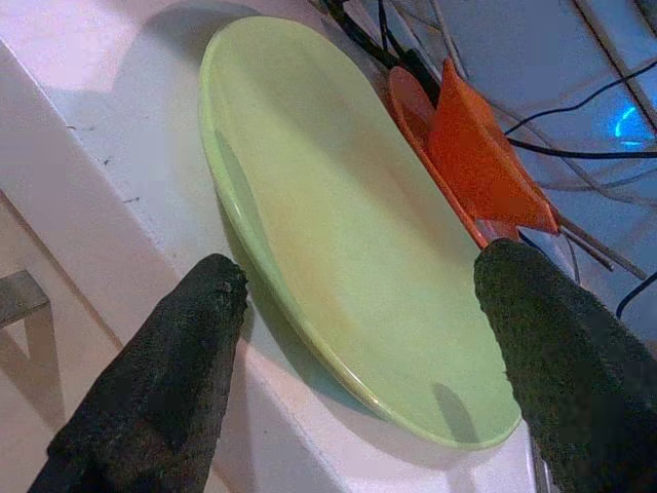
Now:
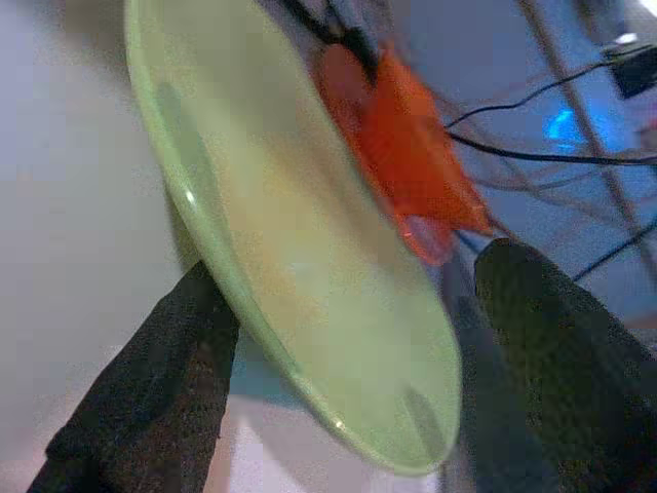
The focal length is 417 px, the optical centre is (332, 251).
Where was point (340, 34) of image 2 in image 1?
[398, 57]
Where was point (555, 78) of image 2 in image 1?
[617, 76]
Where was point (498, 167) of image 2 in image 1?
[562, 169]
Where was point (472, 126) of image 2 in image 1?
[531, 131]
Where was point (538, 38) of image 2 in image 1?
[594, 39]
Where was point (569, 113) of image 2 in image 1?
[633, 109]
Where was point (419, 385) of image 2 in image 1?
hidden
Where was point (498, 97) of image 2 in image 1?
[556, 100]
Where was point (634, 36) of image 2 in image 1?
out of view
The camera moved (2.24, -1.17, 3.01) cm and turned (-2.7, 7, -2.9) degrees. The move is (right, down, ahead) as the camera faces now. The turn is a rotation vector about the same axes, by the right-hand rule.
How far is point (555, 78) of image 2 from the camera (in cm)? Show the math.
Same point in image 1: (617, 76)
Lens distortion: small
Without the rotation = (617, 76) rotated by (2.7, -7, 2.9) degrees = (561, 79)
Disparity in x = 561 - 555 = 6 px, too small to triangulate
Depth ~ 47.3 cm
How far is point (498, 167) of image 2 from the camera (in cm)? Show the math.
Same point in image 1: (562, 169)
Lens distortion: small
Without the rotation = (562, 169) rotated by (2.7, -7, 2.9) degrees = (505, 164)
Disparity in x = 505 - 498 = 7 px, too small to triangulate
Depth ~ 53.5 cm
